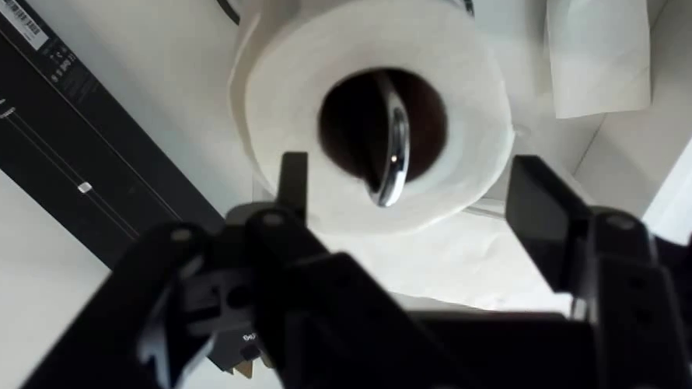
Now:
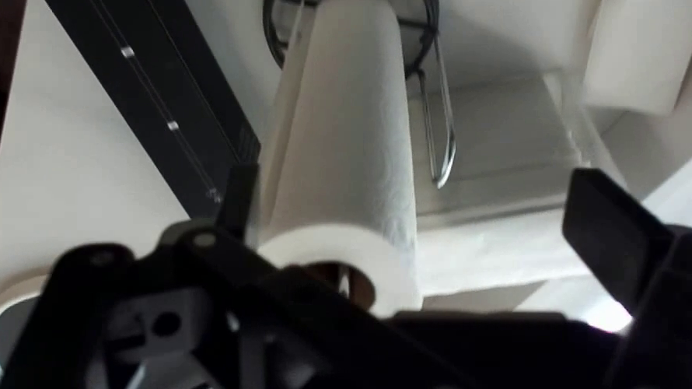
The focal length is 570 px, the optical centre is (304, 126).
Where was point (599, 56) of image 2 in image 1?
[560, 71]
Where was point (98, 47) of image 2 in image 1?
[51, 189]
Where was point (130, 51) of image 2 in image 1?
[87, 186]
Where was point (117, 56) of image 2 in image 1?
[75, 194]
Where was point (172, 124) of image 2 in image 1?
hidden
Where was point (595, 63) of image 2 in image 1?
[559, 78]
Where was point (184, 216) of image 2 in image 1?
hidden
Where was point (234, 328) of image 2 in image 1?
on the gripper
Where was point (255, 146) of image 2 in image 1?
hidden
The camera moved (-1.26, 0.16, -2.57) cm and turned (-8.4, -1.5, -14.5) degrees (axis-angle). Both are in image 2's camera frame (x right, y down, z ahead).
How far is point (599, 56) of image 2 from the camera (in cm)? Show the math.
Same point in image 1: (560, 71)
Lens distortion: small
With the camera's turn undone = (560, 71) rotated by (8.4, 1.5, 14.5) degrees = (599, 55)
Parallax in y = 55 − 56 = -1 px, too small to triangulate
Estimated depth ≈ 52.6 cm
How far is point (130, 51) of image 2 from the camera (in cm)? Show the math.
Same point in image 1: (87, 186)
Lens distortion: small
With the camera's turn undone = (87, 186) rotated by (8.4, 1.5, 14.5) degrees = (106, 49)
Parallax in x = 106 − 130 = -24 px
Pixels from centre = 106 − 304 = -198 px
Depth = (focal length × move right − pixels from centre × move ahead) ÷ parallax = (570 × (-1.26) − (-198) × (-2.57)) ÷ (-24) = (-718.2 − 508.86) ÷ (-24) = -1227.06 ÷ (-24) = 51.1 cm
